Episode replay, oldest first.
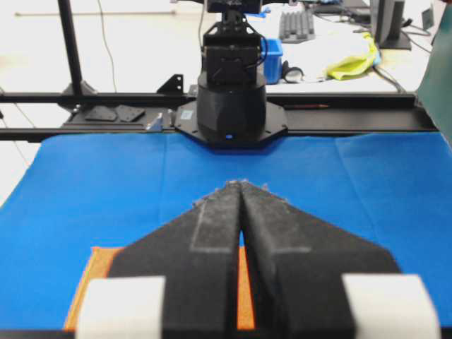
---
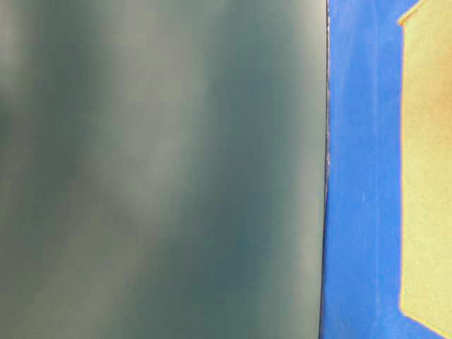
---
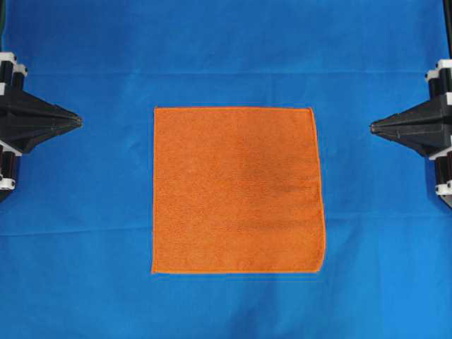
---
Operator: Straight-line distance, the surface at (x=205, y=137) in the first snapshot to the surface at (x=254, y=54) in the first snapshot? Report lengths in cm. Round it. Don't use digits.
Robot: seventeen centimetres
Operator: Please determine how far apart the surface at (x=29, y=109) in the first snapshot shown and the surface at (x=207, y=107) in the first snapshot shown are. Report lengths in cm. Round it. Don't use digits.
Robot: forty-three centimetres
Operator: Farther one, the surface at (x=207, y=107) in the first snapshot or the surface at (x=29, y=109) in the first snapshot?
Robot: the surface at (x=29, y=109) in the first snapshot
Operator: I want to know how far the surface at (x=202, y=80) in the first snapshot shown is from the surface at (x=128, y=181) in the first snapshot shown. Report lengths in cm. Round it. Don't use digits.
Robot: twenty centimetres
